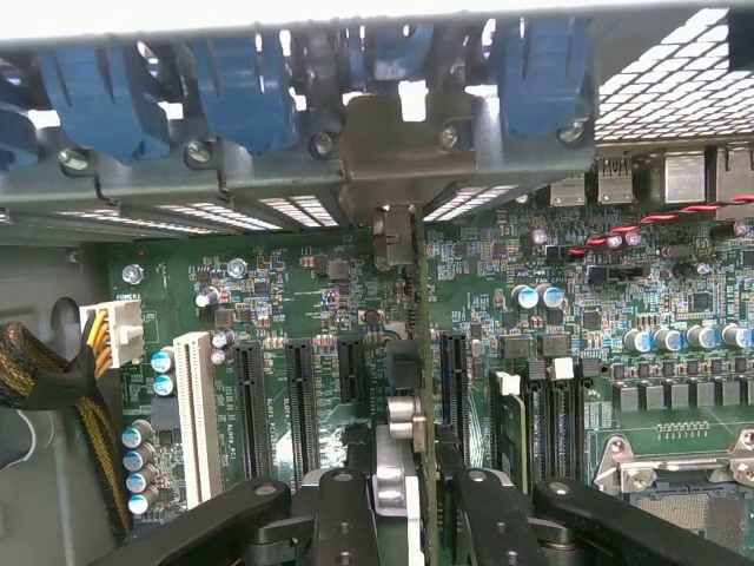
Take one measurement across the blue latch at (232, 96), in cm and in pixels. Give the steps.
Actual size ≈ 1.2 cm
Opposite edges: (203, 103), (288, 84)
Apparent size = √((288 − 203)² + (103 − 84)²) = 87 px
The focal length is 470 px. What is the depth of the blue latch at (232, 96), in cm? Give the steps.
Distance from the camera = focal length × actual size ÷ apparent size = 470 × 1.2 ÷ 87 = 6.5 cm
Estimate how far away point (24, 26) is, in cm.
3.6
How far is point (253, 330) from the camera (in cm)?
18.5
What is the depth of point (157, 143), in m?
0.069
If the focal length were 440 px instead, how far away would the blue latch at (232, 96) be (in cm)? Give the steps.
Distance from the camera = focal length × actual size ÷ apparent size = 440 × 1.2 ÷ 87 = 6.1 cm
